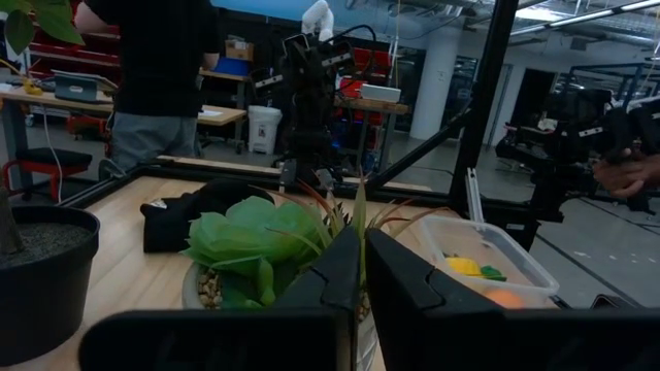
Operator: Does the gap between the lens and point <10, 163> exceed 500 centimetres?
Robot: no
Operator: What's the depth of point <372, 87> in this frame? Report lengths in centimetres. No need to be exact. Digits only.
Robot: 230
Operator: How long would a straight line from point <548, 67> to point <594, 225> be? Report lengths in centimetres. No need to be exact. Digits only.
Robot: 253
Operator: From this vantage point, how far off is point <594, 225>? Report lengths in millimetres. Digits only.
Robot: 3906
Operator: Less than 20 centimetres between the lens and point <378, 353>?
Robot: no
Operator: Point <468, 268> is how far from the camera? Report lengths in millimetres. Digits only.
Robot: 389
